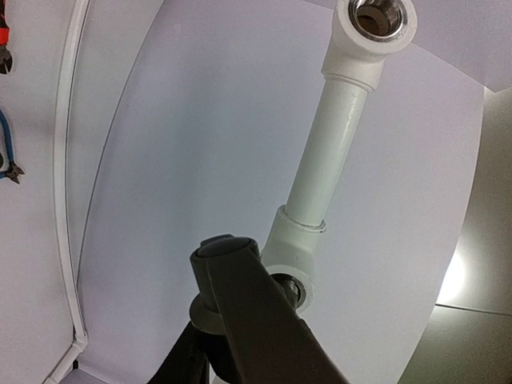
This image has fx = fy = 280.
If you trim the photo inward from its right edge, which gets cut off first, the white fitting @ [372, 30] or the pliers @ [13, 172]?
the white fitting
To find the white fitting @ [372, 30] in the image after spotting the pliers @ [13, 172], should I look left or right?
right
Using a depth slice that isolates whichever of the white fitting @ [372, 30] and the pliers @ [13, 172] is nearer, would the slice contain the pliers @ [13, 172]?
no
